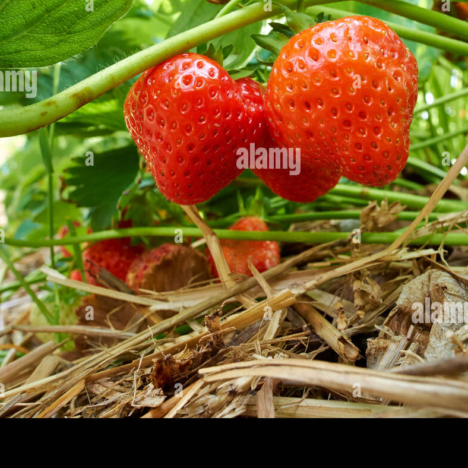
Question: Not the pixel distance, the real one: how far is point [250, 129] from the strawberry @ [345, 98]? Tell me briefly.
Answer: Best guess: 2.8 cm.

Question: From this vantage point, how far off is the strawberry @ [345, 98]? Tell me briefly.
Answer: Maybe 14.8 cm.

Question: What's the distance between point [166, 140] and point [303, 50]? Tell me briefly.
Answer: Roughly 3.8 cm in a straight line.

Question: What depth would a depth sensor at the camera report for point [303, 50]? Tell me briefly.
Answer: Depth: 15.1 cm.

Question: What distance is point [250, 129] from the camera at? Tell me briefly.
Answer: Around 16.5 cm.

